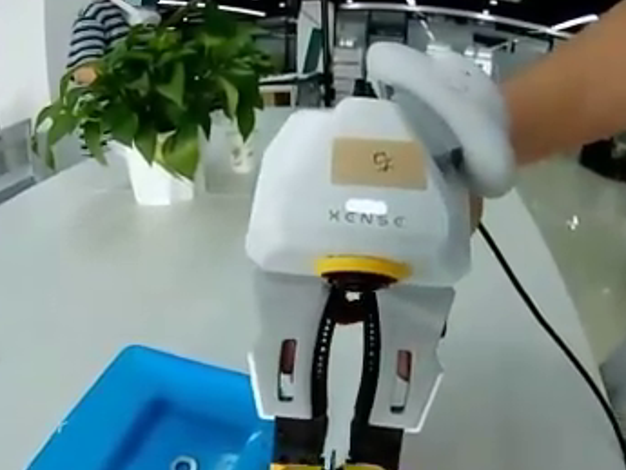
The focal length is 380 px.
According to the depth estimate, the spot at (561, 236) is 238.3 cm from the camera.
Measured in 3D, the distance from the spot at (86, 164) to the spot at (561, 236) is 284.1 cm.
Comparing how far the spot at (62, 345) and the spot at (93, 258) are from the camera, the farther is the spot at (93, 258).
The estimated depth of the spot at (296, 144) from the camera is 11.0 cm.
